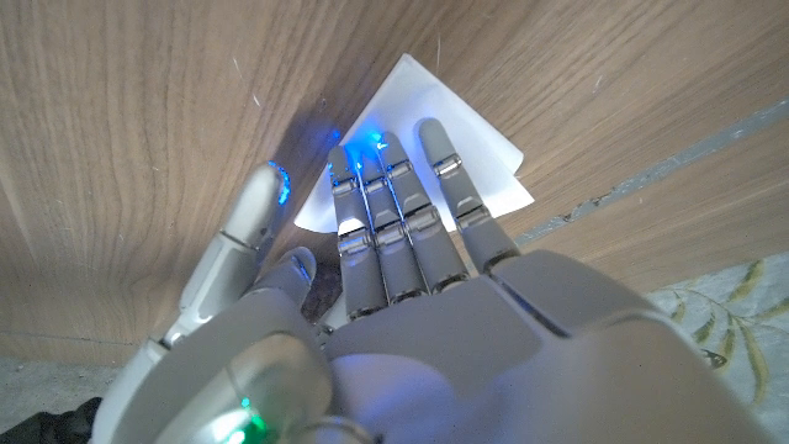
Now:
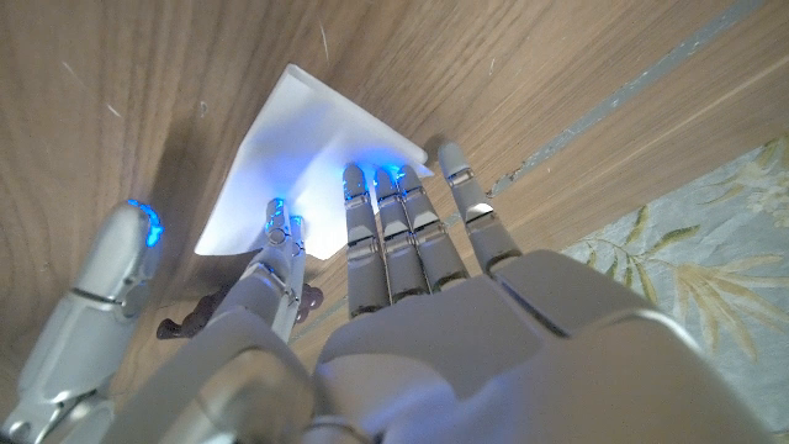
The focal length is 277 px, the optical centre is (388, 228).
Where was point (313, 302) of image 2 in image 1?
hidden
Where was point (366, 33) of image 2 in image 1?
[478, 45]
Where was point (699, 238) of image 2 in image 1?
out of view
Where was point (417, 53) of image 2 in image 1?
[522, 66]
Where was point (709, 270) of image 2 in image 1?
out of view
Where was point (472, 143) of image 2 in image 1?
[560, 162]
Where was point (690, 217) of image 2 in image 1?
out of view
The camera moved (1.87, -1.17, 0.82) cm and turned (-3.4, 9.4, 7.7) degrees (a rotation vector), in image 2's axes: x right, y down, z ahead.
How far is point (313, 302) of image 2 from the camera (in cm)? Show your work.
In image 1: hidden, so can't triangulate
Depth by eye ~ 25.5 cm
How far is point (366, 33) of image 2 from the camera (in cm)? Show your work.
In image 1: (478, 45)
Lens distortion: small, but non-square pixels can throw off triangulation
Depth by eye ~ 11.9 cm
